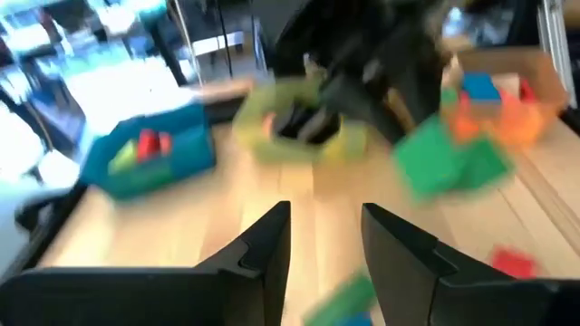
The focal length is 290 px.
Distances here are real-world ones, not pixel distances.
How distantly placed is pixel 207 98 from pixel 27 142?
276.1 cm

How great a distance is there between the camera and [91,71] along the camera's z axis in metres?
2.865

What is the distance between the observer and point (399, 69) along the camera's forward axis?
173 mm

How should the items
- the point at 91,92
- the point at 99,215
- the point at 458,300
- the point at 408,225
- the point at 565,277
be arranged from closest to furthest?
the point at 458,300, the point at 408,225, the point at 565,277, the point at 99,215, the point at 91,92

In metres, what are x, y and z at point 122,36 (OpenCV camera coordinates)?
(-0.917, -0.700, 1.568)

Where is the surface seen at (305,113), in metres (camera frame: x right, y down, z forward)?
(0.011, -0.042, 0.236)

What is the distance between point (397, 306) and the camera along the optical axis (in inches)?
2.97

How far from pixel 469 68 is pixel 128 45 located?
2.978 m

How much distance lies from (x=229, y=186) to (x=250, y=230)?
1.157 feet

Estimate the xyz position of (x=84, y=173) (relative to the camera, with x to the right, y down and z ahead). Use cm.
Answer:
(-29.5, 1.0, 41.2)

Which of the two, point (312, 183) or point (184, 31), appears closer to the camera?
point (312, 183)

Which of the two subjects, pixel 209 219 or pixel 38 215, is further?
pixel 38 215

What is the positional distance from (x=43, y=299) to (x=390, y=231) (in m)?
0.073

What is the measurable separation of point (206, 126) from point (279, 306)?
0.401 m

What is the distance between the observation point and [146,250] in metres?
0.373

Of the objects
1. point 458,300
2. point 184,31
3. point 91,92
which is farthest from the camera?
point 91,92

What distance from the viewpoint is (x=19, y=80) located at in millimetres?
2271

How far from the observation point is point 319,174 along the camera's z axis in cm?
40.3

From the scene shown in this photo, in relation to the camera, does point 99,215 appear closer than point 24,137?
Yes

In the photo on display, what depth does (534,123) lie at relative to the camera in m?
0.338

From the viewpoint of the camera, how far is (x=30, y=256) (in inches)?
15.58

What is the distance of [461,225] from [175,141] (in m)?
0.441

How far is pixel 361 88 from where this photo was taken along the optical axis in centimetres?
19.2
